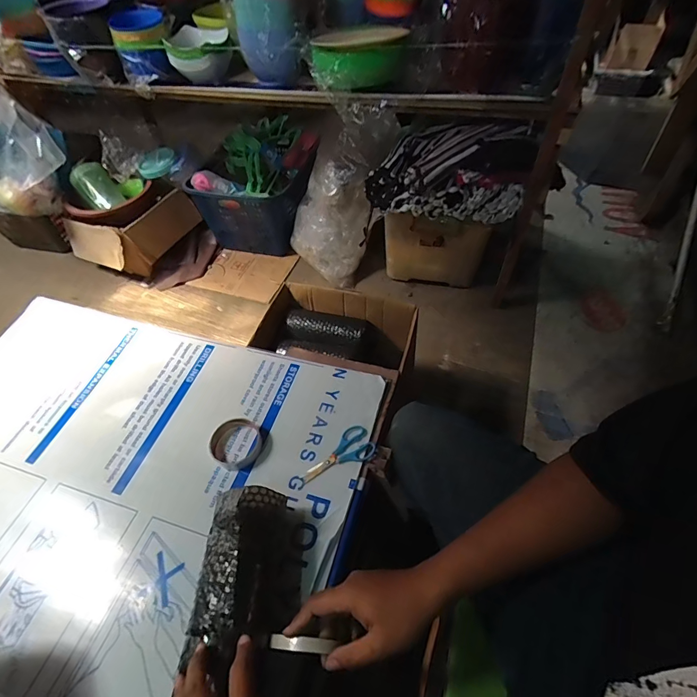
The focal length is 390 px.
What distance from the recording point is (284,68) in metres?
1.032

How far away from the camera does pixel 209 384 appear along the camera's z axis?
0.701 meters

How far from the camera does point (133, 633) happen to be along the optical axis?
0.502 metres

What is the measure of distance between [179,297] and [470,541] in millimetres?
1426

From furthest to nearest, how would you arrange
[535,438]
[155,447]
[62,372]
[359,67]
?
[535,438], [359,67], [62,372], [155,447]

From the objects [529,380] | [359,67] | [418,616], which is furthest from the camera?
[529,380]

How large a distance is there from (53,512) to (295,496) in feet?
1.240

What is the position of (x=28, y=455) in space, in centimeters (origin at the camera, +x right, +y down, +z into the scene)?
(-54.2, 18.2, 66.8)

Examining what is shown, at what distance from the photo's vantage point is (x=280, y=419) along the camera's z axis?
0.675 metres

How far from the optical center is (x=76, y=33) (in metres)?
1.048

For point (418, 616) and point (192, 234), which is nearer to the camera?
point (418, 616)

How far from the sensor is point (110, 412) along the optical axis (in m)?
0.701

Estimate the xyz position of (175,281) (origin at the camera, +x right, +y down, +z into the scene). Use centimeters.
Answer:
(-68.3, -26.3, 156.0)

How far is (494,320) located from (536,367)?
0.214m

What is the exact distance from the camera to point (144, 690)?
0.464 m

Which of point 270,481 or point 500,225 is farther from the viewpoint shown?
point 500,225

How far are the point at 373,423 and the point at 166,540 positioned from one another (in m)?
0.352

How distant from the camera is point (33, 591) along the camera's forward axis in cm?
54.5

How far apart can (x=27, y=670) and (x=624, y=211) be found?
2.168m

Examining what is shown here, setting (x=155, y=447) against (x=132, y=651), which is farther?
(x=155, y=447)

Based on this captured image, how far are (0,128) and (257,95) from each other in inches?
36.55

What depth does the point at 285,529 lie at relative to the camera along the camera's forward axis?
564 mm

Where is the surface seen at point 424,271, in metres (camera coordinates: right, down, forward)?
(0.281, -0.287, 1.468)
